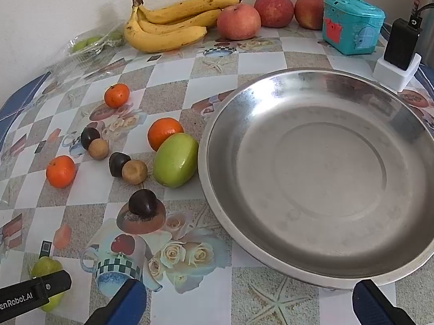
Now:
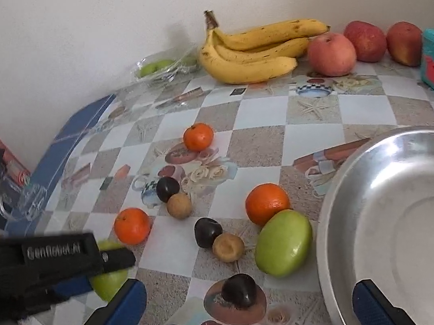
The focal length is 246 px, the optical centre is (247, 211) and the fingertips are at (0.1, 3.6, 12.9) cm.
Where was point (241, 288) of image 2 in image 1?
[142, 200]
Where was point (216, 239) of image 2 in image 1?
[124, 165]
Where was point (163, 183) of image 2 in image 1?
[86, 133]
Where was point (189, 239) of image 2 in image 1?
[106, 174]
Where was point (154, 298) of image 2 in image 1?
[78, 227]
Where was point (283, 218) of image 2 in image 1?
[173, 137]
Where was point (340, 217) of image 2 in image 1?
[222, 137]
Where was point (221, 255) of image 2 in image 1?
[128, 177]
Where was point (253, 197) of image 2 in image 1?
[153, 128]
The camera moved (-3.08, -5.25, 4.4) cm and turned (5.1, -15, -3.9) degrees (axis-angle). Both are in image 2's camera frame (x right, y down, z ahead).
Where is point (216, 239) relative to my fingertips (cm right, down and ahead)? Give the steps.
Same point in image 1: (124, 165)
Lens distortion: too large to triangulate
Depth by eye ≈ 19.5 cm
Right of the camera = (x − centre x) × depth / focal length = (216 − 247) × 19.5 / 246 = -2.5 cm
Down from the camera = (y − centre y) × depth / focal length = (239 − 211) × 19.5 / 246 = 2.2 cm
Offset = (right, down, depth) − fingertips = (-2.5, 2.2, 19.5) − (0.1, 3.6, 12.9) = (-2.6, -1.4, 6.6) cm
If I closed now, would that point be between the fingertips? no
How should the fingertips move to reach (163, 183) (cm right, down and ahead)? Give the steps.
Same point in image 1: (86, 133)
Lens distortion: too large to triangulate
Depth by eye ≈ 24.6 cm
Right of the camera ≈ -8.8 cm
Down from the camera ≈ -2.9 cm
Offset = (right, down, depth) − fingertips = (-8.8, -2.9, 24.6) − (0.1, 3.6, 12.9) = (-8.9, -6.5, 11.7) cm
If I closed now, would that point be between the fingertips? no
